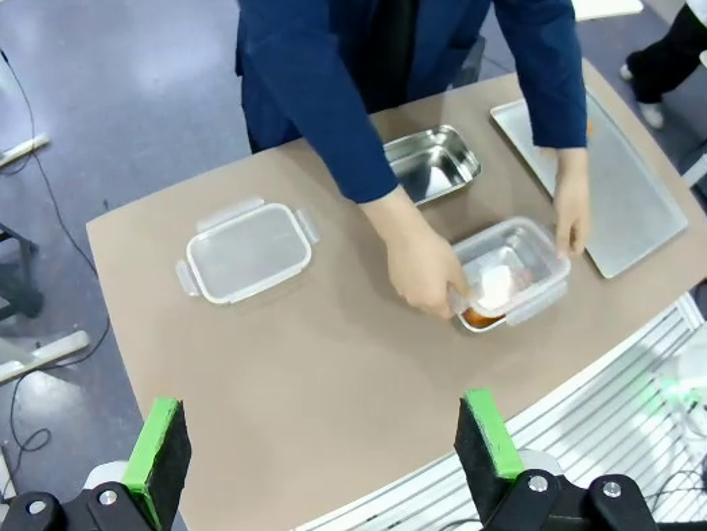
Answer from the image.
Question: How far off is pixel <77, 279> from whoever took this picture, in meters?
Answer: Approximately 1.657 m.

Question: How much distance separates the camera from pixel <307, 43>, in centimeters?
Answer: Approximately 57.0 cm.

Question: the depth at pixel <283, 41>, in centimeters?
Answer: Approximately 56.6 cm.

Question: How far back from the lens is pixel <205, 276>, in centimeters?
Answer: Approximately 74.8 cm.

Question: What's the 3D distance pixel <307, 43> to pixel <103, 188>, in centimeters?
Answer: Approximately 157.9 cm.

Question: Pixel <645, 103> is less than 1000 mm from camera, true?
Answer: No.

